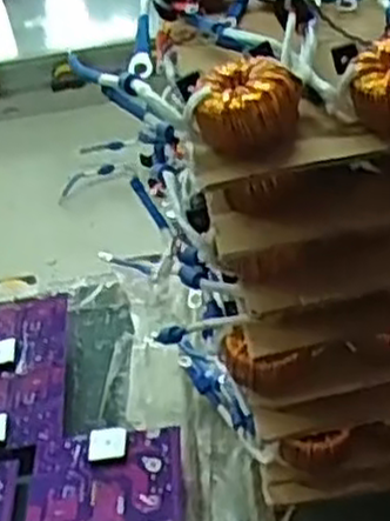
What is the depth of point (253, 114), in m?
0.50
